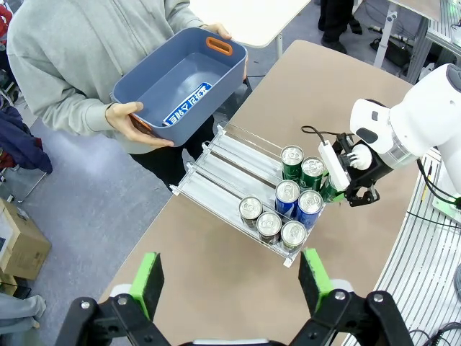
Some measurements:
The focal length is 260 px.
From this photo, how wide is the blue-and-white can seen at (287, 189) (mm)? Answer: ~46mm
